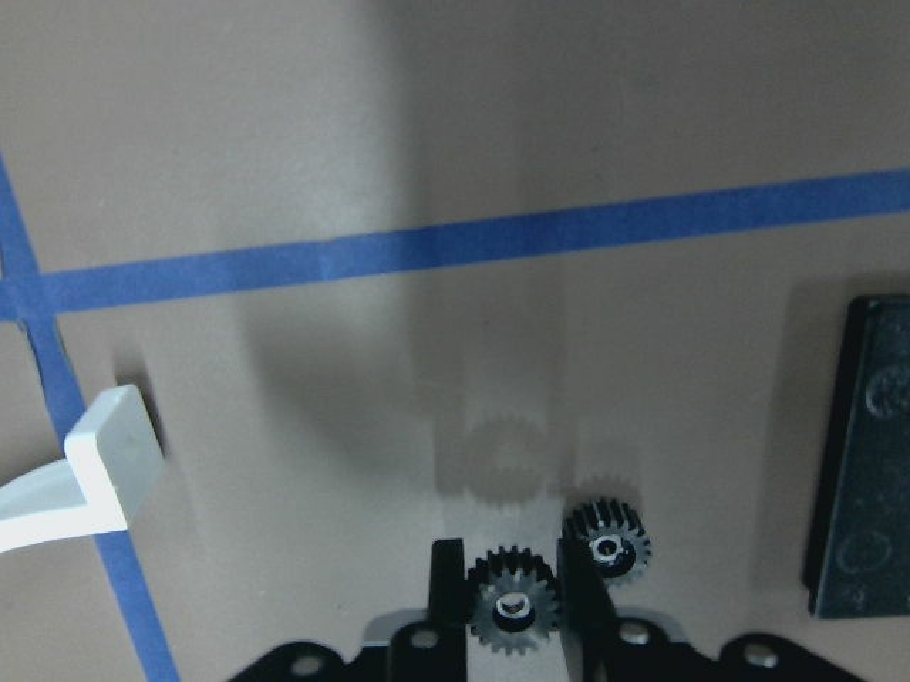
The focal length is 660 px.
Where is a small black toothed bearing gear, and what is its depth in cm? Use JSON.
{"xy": [605, 524], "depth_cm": 17.0}
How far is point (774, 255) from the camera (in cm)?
15.4
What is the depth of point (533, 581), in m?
0.136
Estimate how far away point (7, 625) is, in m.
0.189
